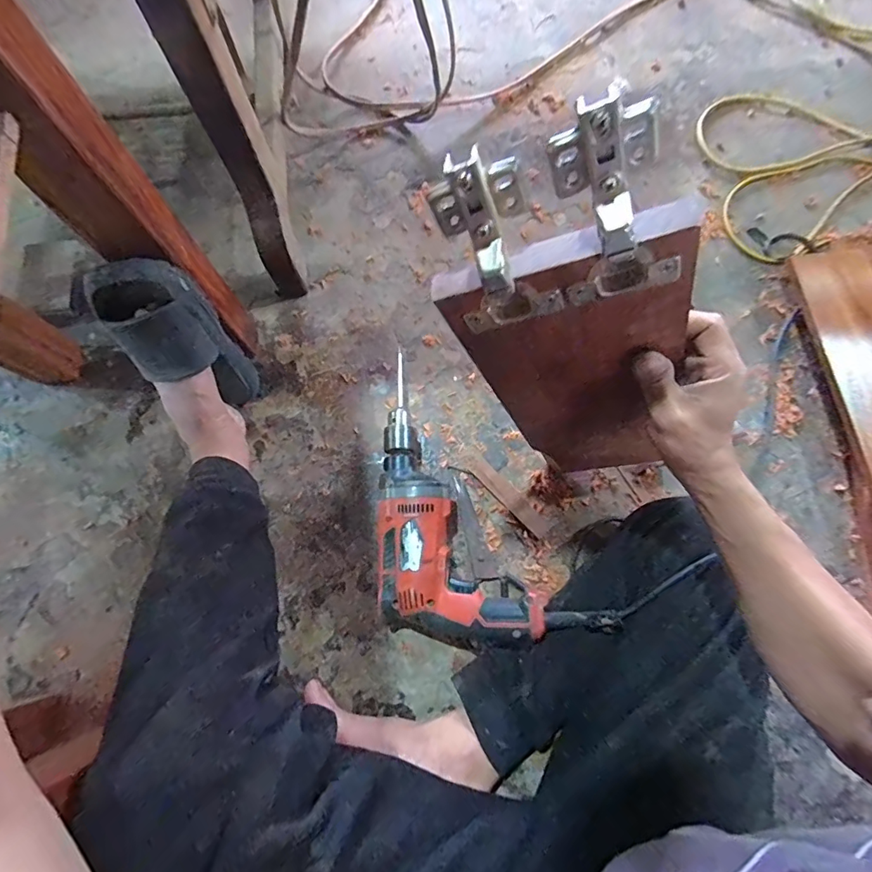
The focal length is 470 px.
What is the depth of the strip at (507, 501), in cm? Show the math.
Edge pixels: (467, 455), (548, 536)
Physical span ≈ 15.4 cm
Span in pixels = sqrt((548 - 467)^2 + (536 - 455)^2) = 115 px
Depth = focal length * physical span / span in pixels = 470 * 15.4 / 115 = 62.9 cm
